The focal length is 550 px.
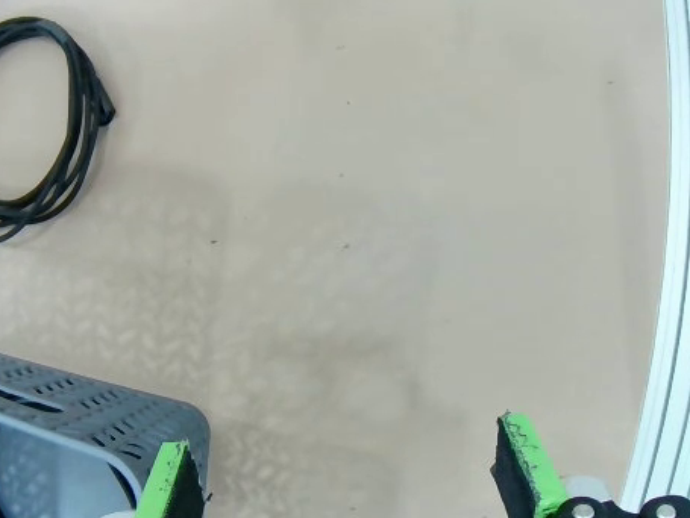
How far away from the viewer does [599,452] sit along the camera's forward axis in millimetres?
322

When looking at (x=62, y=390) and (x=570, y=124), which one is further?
(x=570, y=124)

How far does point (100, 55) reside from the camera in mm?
340

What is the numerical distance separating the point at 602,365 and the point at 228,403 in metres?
0.241

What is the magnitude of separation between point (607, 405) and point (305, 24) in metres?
0.316

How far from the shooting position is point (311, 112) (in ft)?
1.091

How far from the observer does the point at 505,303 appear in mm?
326

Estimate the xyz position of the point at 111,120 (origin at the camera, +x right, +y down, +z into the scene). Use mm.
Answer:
(-157, -94, 339)

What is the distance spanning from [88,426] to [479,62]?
307 mm

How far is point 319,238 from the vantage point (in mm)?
331

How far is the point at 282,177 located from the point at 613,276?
0.218 meters

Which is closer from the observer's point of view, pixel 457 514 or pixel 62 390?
pixel 62 390

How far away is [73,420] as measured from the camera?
0.786 ft

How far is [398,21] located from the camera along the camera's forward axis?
33.0 centimetres

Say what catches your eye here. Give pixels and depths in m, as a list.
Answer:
- loose coil [90, 112]: 0.329 m

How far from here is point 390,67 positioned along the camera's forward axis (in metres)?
0.330

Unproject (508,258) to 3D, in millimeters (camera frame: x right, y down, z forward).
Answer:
(100, -1, 326)
